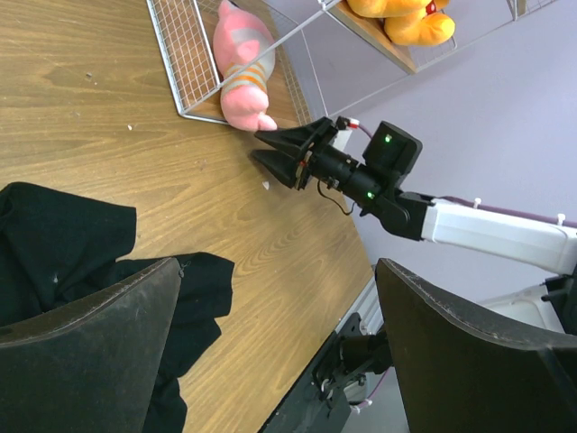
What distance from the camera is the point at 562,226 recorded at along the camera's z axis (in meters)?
0.424

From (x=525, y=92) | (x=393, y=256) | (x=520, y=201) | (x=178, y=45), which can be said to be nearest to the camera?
(x=178, y=45)

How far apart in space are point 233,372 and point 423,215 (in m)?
0.325

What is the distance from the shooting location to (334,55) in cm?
78.7

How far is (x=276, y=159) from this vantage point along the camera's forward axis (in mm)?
566

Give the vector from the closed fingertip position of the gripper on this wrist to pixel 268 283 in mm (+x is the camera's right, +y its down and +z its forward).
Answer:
(-28, 77, 387)

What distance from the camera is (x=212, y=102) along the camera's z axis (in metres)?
0.523

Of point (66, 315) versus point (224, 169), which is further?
point (224, 169)

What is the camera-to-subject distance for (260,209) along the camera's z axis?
56.8cm

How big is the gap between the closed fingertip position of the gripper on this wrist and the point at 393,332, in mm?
53

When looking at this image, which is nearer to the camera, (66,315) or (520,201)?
(66,315)

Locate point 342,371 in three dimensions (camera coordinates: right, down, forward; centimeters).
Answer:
(8.9, 26.1, 61.1)

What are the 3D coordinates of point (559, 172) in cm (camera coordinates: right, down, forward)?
(49.9, -8.9, 64.8)

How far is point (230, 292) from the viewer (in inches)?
17.46

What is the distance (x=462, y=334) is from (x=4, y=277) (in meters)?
0.329

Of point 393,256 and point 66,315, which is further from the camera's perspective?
point 393,256

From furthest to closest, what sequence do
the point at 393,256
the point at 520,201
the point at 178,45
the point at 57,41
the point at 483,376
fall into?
the point at 393,256
the point at 520,201
the point at 178,45
the point at 57,41
the point at 483,376

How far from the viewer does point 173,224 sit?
1.405 ft

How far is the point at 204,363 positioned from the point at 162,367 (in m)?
0.069

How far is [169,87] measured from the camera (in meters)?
0.482

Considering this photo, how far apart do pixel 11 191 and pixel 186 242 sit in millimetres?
187

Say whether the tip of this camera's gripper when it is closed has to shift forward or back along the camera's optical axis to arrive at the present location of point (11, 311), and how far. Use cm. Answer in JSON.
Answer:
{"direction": "forward", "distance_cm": 12.0}

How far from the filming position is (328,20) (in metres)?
0.770

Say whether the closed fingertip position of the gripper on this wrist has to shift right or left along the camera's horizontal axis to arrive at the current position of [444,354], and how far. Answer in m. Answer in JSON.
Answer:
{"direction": "right", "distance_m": 0.043}

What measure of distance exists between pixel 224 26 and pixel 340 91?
379 millimetres

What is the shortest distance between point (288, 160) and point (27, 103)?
0.340 meters

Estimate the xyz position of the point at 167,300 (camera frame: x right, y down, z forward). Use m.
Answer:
(-0.047, 0.031, 0.135)
